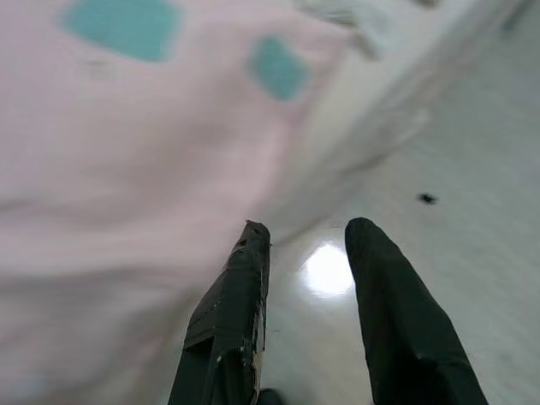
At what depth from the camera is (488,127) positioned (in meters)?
0.827

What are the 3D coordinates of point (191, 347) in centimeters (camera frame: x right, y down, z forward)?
(-1.5, 2.7, 6.6)

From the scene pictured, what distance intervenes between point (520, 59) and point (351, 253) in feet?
3.289

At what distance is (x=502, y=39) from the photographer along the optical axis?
32.95 inches

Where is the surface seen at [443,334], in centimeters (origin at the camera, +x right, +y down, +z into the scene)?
(3.2, 2.4, 6.4)

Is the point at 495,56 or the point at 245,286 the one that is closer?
the point at 245,286

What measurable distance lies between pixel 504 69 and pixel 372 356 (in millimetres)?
998

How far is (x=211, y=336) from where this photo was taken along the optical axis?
6.4 cm

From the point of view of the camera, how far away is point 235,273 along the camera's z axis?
0.256ft

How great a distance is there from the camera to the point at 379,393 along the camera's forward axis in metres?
0.072

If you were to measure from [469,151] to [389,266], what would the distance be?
0.876m

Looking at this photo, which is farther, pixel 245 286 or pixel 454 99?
pixel 454 99

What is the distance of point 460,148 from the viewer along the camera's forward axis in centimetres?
82.2

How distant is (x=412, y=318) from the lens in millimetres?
66

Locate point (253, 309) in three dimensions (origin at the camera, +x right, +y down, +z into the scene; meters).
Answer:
(-0.003, 0.021, 0.070)

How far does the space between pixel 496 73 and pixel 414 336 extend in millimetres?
990

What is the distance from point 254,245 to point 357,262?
0.091ft

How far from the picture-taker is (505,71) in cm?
83.4

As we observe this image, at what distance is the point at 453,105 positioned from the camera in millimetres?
834

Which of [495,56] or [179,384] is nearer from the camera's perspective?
[179,384]
